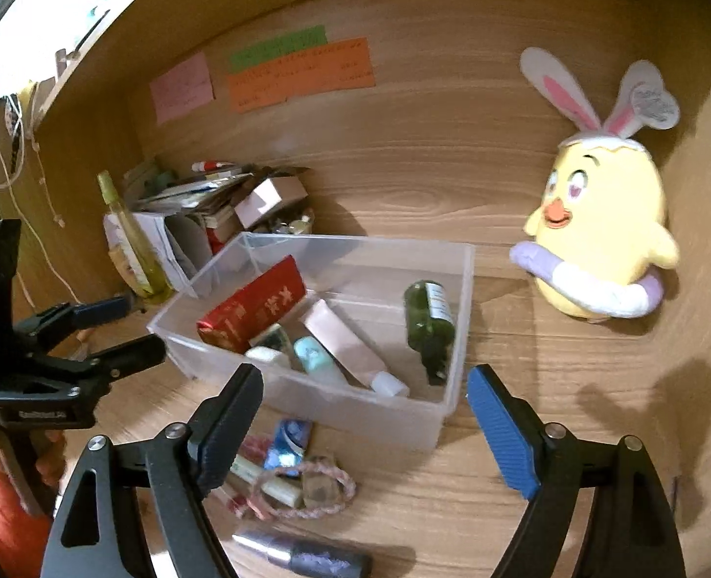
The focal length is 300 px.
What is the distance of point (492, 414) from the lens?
86mm

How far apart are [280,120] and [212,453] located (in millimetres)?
396

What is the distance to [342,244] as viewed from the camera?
29.3cm

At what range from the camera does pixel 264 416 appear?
232 mm

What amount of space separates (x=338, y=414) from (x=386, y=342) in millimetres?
100

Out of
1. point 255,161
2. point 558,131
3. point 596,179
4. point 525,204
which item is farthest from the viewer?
point 255,161

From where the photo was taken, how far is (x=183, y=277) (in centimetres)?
35.9

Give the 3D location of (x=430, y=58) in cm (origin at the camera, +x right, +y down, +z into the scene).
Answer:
(8.0, -25.2, 25.1)

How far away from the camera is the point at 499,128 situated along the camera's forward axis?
0.277m

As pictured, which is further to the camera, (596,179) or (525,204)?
(525,204)

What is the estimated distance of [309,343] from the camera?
0.268 m

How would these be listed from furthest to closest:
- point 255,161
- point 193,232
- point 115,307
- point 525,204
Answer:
point 255,161 → point 193,232 → point 525,204 → point 115,307

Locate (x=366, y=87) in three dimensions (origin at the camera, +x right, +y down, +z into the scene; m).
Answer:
(0.011, -0.234, 0.296)

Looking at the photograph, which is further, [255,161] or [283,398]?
[255,161]

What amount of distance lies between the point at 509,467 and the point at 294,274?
0.948 feet

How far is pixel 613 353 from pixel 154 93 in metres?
0.735

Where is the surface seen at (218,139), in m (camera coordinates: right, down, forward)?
(-0.211, -0.229, 0.391)

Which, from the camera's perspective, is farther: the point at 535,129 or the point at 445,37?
the point at 535,129

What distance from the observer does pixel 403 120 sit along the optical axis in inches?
12.21

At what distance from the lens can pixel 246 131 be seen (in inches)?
14.64

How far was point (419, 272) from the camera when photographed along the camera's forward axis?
11.19 inches

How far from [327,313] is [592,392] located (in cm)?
26.3

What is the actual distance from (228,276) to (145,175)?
1.027ft
